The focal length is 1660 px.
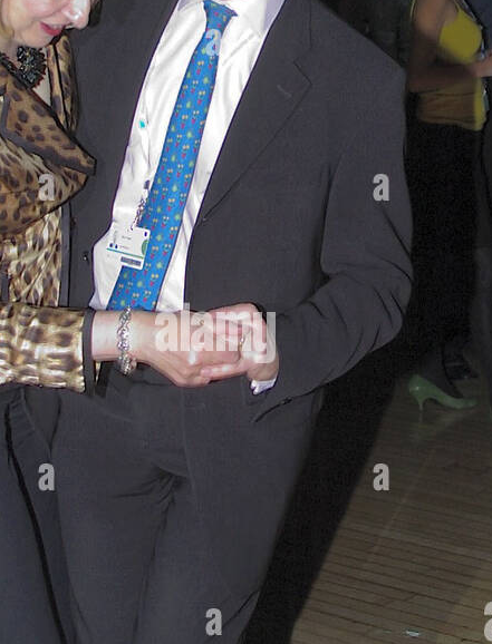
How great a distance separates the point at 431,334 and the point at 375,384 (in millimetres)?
374

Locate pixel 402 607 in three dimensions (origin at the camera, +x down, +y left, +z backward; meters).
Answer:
(0.71, -0.39, -4.09)

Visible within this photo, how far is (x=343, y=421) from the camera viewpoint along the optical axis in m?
5.81

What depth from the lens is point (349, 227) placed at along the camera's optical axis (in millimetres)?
2344

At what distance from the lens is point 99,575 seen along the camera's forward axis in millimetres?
2361

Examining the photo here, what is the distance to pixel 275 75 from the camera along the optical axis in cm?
230

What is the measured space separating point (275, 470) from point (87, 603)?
0.33m

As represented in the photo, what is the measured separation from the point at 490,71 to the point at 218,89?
3.25 meters

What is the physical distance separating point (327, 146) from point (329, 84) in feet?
0.28

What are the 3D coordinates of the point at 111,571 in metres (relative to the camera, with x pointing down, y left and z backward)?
(0.36, 0.19, -2.36)

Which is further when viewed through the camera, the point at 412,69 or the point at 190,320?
the point at 412,69

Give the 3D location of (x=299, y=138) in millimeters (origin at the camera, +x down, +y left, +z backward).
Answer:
(-253, -74, -2302)

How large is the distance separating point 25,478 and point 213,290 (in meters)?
0.39

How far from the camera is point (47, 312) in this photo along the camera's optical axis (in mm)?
2117

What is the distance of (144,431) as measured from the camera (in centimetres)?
231

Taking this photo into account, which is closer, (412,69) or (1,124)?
(1,124)

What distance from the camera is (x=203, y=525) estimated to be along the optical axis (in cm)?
230

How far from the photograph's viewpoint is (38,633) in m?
2.26

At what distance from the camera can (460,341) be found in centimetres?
666

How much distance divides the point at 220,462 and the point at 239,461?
30 millimetres

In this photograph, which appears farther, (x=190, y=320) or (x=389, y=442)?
(x=389, y=442)
